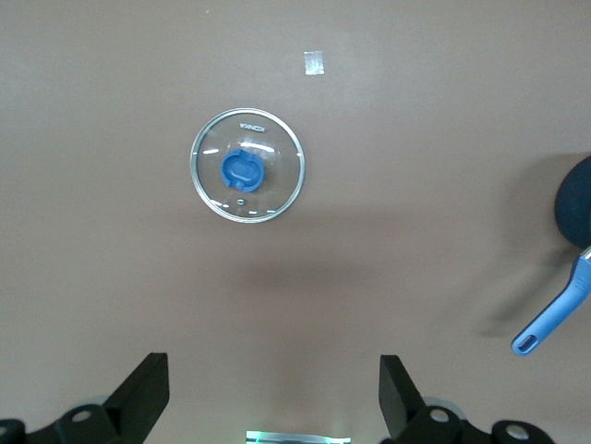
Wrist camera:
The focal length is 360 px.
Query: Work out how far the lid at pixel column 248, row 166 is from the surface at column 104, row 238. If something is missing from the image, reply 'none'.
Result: 28.0 cm
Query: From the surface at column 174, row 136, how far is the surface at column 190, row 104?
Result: 5.4 cm
